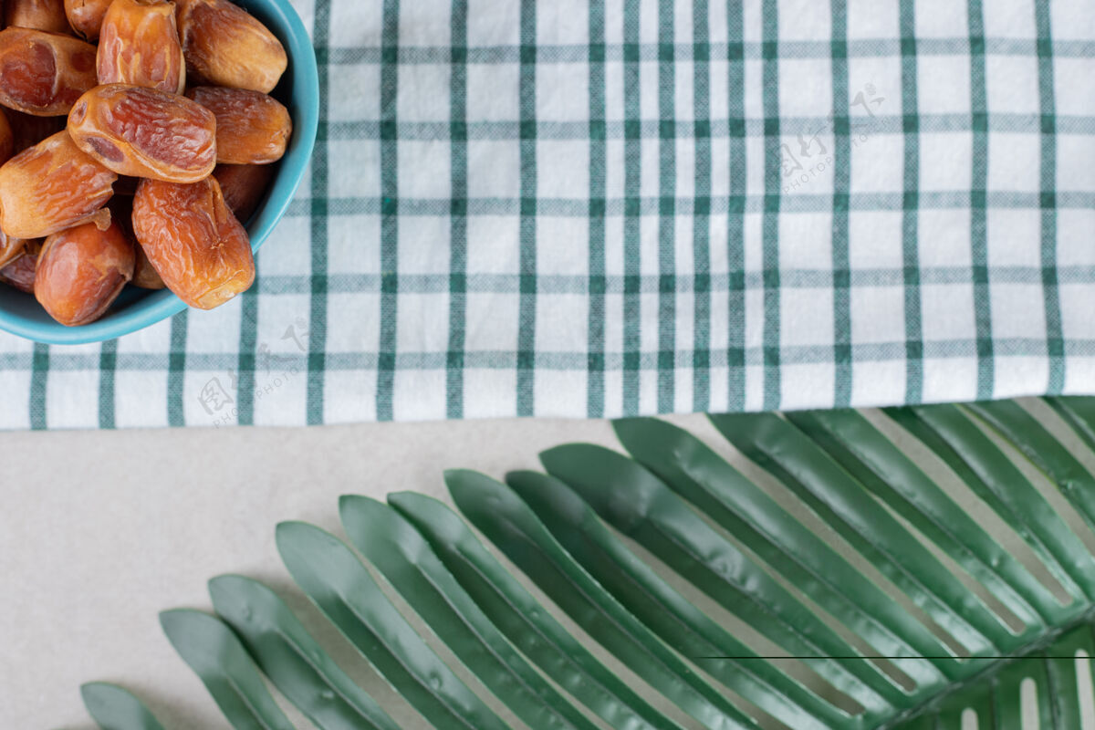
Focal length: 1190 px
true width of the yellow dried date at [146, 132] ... 0.8 inches.
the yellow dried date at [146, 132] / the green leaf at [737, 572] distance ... 8.8 inches.
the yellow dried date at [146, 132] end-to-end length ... 1.4 inches.
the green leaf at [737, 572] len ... 5.8 inches.
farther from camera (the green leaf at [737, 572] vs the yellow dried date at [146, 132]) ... The green leaf.
